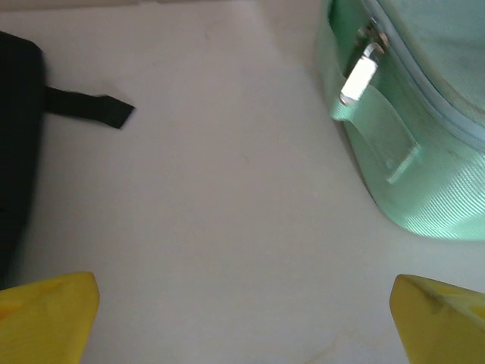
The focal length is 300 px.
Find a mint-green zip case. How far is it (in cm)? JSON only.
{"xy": [409, 129], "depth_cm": 15.2}
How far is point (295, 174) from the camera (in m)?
0.211
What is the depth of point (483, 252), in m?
0.178
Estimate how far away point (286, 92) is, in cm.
26.2
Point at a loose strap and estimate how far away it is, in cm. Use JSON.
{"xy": [87, 106], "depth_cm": 24.6}
